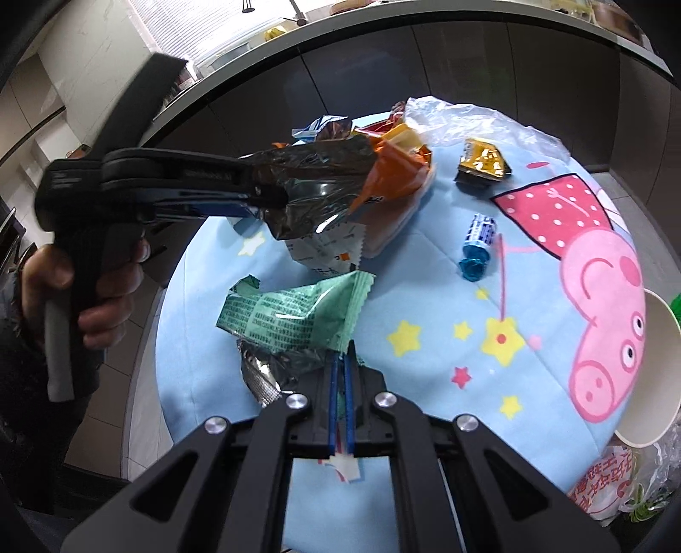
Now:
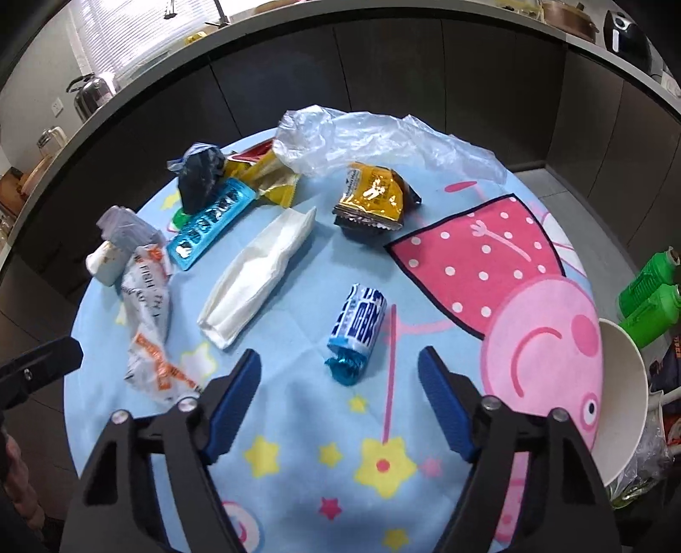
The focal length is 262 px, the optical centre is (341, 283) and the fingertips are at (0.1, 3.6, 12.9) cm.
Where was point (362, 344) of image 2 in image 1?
[488, 246]
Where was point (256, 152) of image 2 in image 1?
[375, 129]
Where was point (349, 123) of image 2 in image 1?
[459, 111]
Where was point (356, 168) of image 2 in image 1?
[470, 141]
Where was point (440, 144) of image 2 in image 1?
[524, 131]
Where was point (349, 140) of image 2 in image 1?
[463, 122]
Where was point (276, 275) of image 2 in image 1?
[415, 208]
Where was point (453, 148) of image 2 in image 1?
[533, 134]
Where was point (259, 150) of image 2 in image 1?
[377, 128]
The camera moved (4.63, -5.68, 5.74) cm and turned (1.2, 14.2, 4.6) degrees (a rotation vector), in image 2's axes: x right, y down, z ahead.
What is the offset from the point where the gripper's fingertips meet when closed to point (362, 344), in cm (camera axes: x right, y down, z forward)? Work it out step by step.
Same point in image 1: (488, 246)
Lens distortion: too large to triangulate
Depth ≈ 12.3 cm
Right of the camera = (x − centre x) × depth / focal length = (362 − 341) × 12.3 / 262 = 1.0 cm
Down from the camera = (y − centre y) × depth / focal length = (344 − 283) × 12.3 / 262 = 2.9 cm
From the fingertips = (right, down, depth) − fingertips = (1.0, 2.9, 12.3) − (0.1, 3.6, 12.9) = (0.9, -0.7, -0.6) cm
Between the fingers? yes
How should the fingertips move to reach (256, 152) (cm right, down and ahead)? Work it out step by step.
Same point in image 1: (375, 129)
Lens distortion: too large to triangulate
Depth ≈ 26.0 cm
Right of the camera ≈ -9.6 cm
Down from the camera ≈ -14.9 cm
From the fingertips = (right, down, depth) − fingertips = (-9.6, -14.9, 26.0) − (0.1, 3.6, 12.9) = (-9.7, -18.5, 13.1) cm
Between the fingers? no
